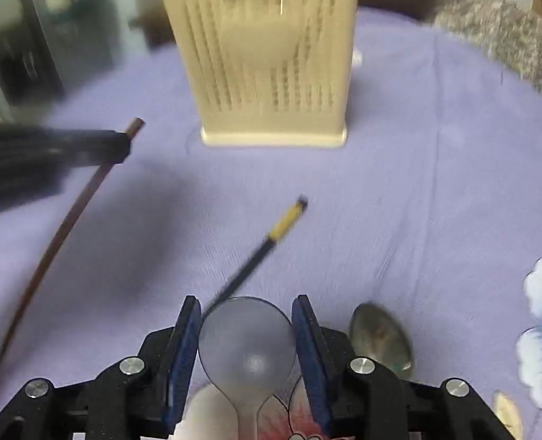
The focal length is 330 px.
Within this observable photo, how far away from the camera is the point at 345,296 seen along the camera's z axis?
18.8 cm

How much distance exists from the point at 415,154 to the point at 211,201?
180 mm

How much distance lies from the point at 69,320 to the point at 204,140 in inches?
7.64

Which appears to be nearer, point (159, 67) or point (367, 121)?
point (367, 121)

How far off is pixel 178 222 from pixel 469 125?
0.303 metres

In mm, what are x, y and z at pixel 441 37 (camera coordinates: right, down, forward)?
(293, -304, 428)

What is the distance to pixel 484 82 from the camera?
34.7 cm

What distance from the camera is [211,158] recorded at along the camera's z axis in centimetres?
27.6

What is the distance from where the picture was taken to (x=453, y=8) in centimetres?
56.5

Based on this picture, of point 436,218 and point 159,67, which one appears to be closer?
point 436,218

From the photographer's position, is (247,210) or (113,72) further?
(113,72)

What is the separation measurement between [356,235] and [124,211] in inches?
7.02

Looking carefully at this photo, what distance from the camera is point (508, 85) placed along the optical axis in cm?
34.4

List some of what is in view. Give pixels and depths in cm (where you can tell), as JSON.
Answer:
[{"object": "metal spoon", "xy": [380, 338], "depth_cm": 15.5}, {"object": "black chopstick", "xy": [272, 241], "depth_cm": 21.6}, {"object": "clear plastic spoon", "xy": [248, 346]}]

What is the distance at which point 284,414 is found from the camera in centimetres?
14.7

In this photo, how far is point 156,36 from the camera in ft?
2.766

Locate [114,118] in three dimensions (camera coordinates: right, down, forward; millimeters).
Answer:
(-183, -122, 340)

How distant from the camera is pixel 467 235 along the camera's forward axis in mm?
208
